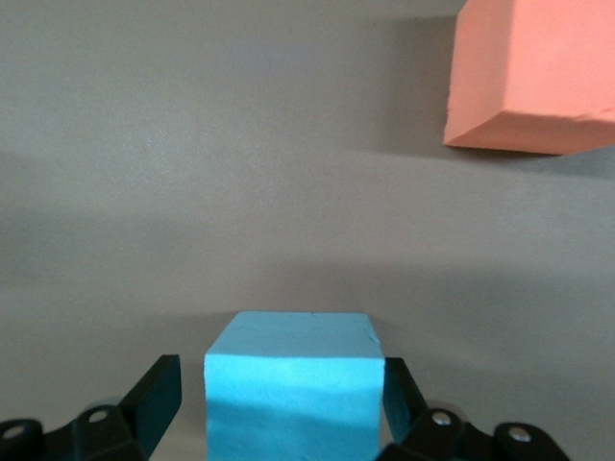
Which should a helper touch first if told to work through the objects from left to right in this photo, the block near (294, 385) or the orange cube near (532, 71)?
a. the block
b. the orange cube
a. the block
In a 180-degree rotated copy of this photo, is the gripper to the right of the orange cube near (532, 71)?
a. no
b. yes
b. yes
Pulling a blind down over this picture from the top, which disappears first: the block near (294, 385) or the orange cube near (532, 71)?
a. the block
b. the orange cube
b. the orange cube
